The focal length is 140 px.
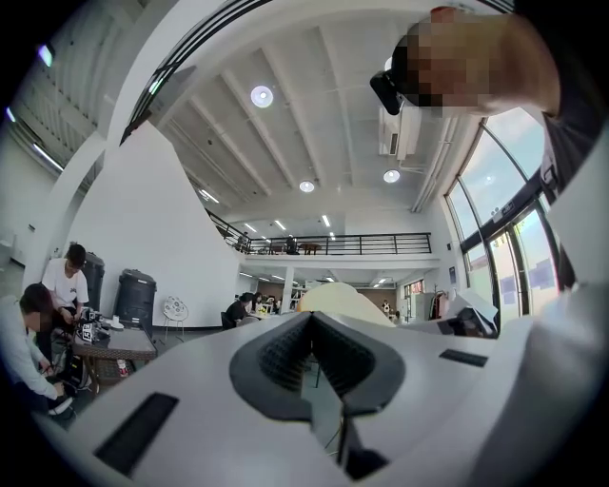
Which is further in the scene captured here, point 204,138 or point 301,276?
point 301,276

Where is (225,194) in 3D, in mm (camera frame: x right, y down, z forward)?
(-4651, -2755, 7440)

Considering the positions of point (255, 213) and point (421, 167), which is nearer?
point (421, 167)

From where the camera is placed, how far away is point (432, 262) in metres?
3.875

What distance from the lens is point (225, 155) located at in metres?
5.019

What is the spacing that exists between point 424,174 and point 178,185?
7120 millimetres

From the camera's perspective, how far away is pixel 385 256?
448.9cm

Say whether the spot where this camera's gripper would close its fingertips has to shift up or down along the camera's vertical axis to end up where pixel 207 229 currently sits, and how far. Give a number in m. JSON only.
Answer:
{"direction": "up", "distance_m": 0.363}

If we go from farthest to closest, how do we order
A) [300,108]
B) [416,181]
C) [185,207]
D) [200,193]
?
[200,193]
[416,181]
[300,108]
[185,207]

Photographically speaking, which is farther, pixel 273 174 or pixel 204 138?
pixel 273 174

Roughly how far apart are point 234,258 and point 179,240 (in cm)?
185.5

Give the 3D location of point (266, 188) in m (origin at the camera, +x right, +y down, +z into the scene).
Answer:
(-2.045, -2.757, 7.015)

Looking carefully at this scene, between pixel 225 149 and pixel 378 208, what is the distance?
666.0cm

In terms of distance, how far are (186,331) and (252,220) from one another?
6.128 meters

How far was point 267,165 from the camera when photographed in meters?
5.732

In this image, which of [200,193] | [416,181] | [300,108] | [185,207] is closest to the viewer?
[185,207]

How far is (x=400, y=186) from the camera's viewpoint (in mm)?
5380

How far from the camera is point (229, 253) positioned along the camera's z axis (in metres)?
3.927

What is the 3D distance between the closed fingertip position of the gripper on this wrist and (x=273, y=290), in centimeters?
947.5

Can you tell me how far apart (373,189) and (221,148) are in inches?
261.83

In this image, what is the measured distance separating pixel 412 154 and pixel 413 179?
147.1 cm

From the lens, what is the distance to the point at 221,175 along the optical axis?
19.217ft

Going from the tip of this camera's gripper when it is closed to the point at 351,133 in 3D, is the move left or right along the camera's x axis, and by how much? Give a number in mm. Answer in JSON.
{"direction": "right", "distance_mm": 1461}

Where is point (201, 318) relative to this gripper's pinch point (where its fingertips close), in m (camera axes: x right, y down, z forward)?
(-2.556, 1.794, 2.667)

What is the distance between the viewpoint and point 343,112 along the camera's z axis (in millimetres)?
3270

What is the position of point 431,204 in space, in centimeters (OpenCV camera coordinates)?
(458.9, -140.2, 420.5)

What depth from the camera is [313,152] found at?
4807mm
